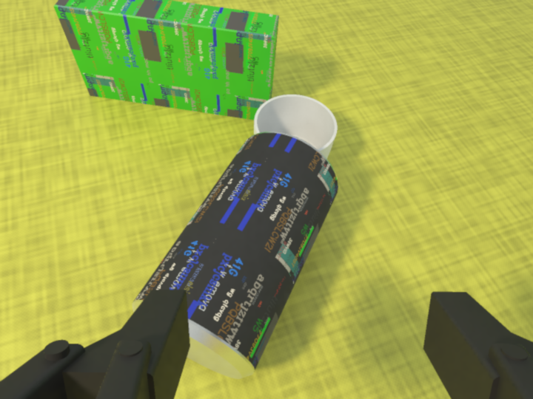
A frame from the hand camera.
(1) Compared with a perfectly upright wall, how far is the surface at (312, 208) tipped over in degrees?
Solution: 38 degrees
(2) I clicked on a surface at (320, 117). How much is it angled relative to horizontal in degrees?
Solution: 87 degrees
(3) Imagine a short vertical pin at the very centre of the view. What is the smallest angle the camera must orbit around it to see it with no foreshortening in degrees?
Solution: 56 degrees
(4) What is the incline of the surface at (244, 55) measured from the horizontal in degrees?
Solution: 90 degrees
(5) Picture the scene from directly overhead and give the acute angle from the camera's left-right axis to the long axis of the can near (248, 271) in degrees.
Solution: 64 degrees
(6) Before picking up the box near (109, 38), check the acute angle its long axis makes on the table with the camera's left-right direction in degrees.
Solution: 8 degrees
